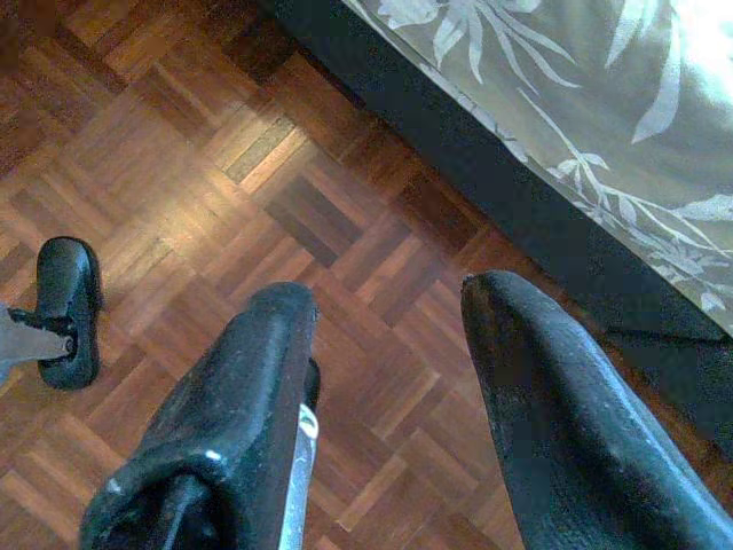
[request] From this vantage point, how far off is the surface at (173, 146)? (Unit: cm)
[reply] About 65.4 centimeters.
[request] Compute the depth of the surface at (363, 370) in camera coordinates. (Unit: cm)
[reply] That's 68.5 centimeters.
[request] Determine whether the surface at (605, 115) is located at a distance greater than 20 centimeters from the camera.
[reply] Yes
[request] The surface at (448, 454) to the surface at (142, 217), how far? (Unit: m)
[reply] Roughly 0.569 meters.
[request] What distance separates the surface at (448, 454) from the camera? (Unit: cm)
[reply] Looks like 69.4 centimeters.
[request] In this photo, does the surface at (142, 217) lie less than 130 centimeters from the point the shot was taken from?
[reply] Yes
